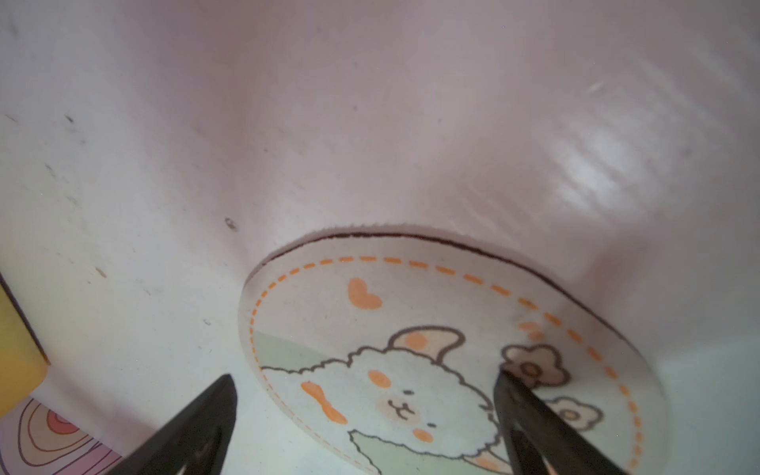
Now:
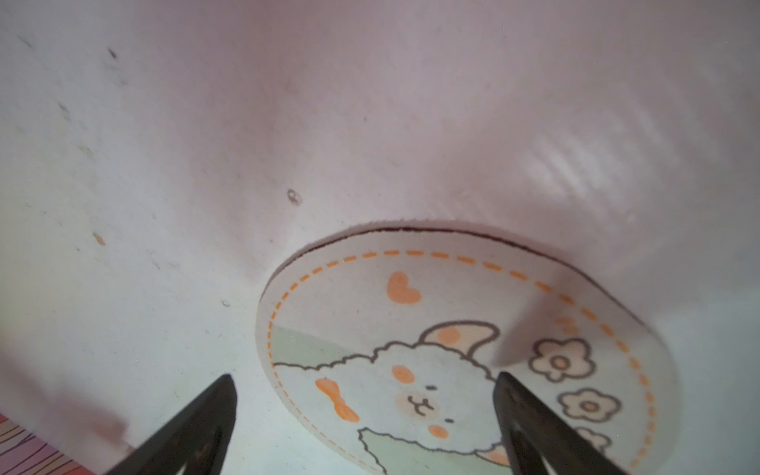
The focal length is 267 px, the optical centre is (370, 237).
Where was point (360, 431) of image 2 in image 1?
[350, 433]
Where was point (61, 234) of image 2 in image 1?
[75, 270]
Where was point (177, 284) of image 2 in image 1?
[168, 308]
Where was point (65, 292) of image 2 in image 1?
[91, 319]
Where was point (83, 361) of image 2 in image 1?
[119, 378]
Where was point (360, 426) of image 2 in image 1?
[349, 428]
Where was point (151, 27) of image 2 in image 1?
[90, 93]
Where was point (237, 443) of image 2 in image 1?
[252, 448]
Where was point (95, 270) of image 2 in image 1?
[107, 299]
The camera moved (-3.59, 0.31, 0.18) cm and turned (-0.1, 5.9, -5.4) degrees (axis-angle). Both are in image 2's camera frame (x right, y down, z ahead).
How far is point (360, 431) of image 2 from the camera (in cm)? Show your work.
In image 1: (350, 433)
Lens distortion: small, but non-square pixels can throw off triangulation
Depth ~ 16.0 cm
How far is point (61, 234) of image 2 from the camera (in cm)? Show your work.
In image 1: (75, 270)
Lens distortion: small
With the camera's turn undone = (75, 270) rotated by (0.1, -5.9, 5.4) degrees = (4, 241)
Shift in x = 4 - 61 = -57 px
Pixels from centre = 4 - 370 = -366 px
Depth = (focal length * move right - pixels from centre * move ahead) / shift = (267 * (-3.59) - (-366) * 0.18) / (-57) = (-958.53 - (-65.88)) / (-57) = -892.65 / (-57) = 15.7 cm
